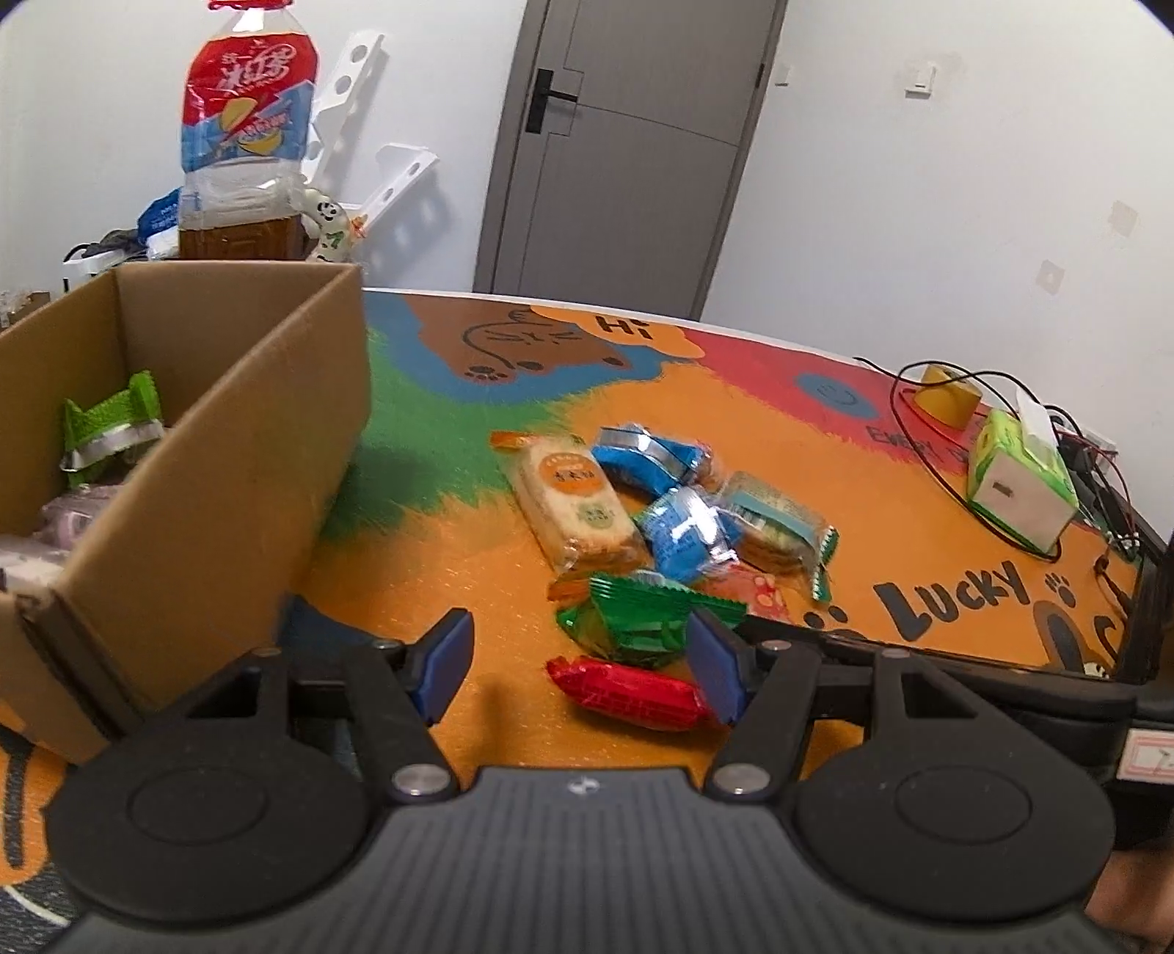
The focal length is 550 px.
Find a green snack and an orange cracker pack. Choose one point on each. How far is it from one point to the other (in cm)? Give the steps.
Green snack: pixel (646, 609), depth ≈ 17.1 cm
Orange cracker pack: pixel (577, 506), depth ≈ 23.0 cm
Offset across the image ≈ 3.9 cm
Depth offset = 23.0 - 17.1 = 5.9 cm
Straight-line distance = √(offset across the image² + depth offset²) = √(3.9² + 5.9²) = 7.1 cm
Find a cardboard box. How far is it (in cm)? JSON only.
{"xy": [243, 470], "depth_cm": 12.3}
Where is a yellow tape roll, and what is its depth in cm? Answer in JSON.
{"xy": [951, 389], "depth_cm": 50.4}
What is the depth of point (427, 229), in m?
1.652
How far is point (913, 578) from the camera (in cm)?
27.8
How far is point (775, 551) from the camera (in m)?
0.250
